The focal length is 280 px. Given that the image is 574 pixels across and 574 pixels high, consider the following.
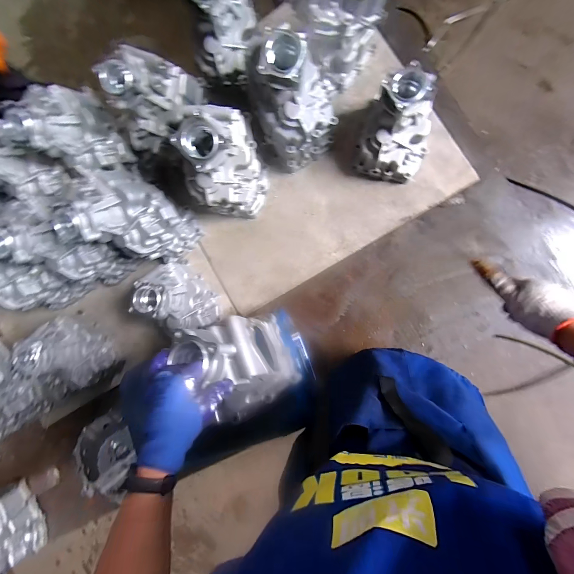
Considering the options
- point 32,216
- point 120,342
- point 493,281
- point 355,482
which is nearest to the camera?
point 355,482

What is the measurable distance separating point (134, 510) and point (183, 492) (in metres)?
1.308

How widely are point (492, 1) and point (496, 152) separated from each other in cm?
58.3

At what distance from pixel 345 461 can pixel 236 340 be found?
0.806 feet

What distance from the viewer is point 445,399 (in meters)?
0.537

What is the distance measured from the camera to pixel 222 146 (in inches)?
23.59

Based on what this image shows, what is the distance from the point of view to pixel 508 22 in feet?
3.708

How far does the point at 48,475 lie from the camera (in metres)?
0.971

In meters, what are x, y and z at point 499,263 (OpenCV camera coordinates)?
(0.599, -0.066, 0.800)

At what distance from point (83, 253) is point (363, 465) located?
2.769 feet

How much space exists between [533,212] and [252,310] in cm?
118.6

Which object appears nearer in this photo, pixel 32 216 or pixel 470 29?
pixel 32 216

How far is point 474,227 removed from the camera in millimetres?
791

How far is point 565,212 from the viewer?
3.720ft

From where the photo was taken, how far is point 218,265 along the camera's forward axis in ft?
3.017

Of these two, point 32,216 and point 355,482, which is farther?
point 32,216

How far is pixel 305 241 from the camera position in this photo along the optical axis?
33.53 inches

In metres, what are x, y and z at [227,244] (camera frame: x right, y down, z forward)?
(-0.189, -0.133, 0.899)

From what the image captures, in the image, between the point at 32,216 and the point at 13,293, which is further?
the point at 13,293

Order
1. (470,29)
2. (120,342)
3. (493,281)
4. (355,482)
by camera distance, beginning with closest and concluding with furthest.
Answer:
(355,482) < (493,281) < (120,342) < (470,29)

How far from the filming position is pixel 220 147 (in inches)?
23.54

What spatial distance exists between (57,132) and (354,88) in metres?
0.825

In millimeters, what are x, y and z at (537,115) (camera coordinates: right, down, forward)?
(995, -680, 1130)
